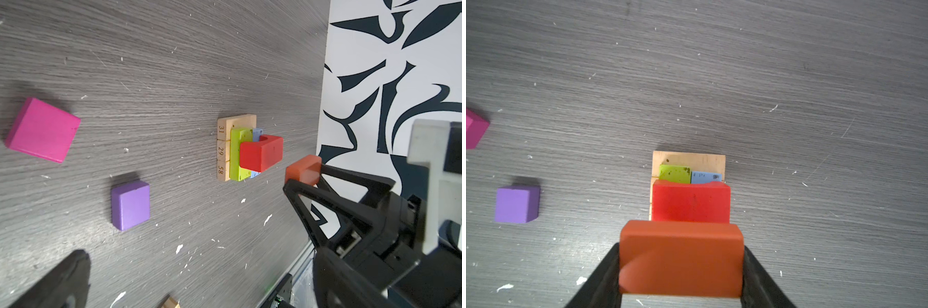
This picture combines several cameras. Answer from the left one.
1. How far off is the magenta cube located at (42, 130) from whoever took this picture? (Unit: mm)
138 mm
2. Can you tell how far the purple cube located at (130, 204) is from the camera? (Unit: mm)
188 mm
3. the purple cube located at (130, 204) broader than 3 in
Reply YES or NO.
NO
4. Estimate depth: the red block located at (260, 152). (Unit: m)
0.260 m
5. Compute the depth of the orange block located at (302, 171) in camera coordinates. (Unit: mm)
231 mm
